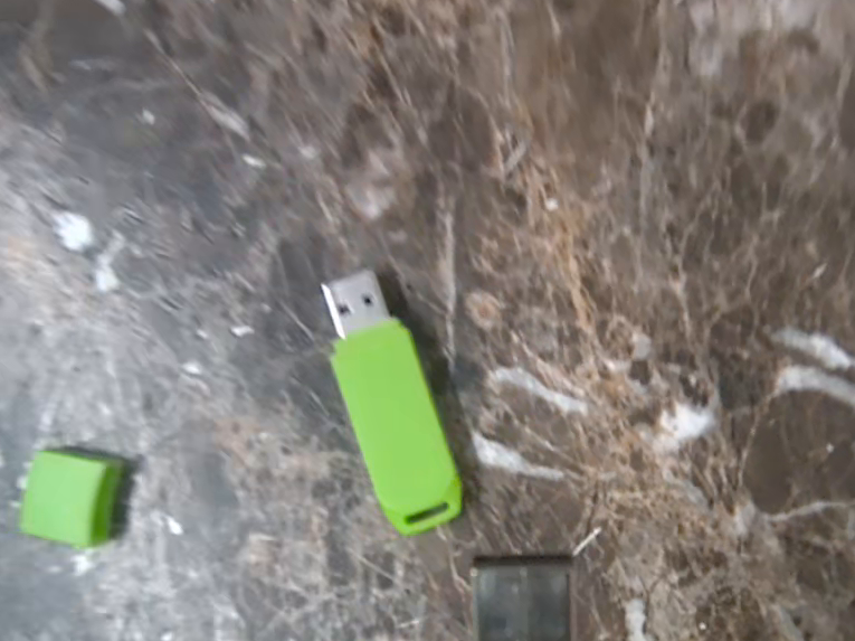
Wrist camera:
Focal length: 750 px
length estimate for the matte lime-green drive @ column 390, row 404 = 5.6cm
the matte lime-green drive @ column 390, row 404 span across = 1.8cm
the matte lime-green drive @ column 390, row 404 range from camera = 16.7cm
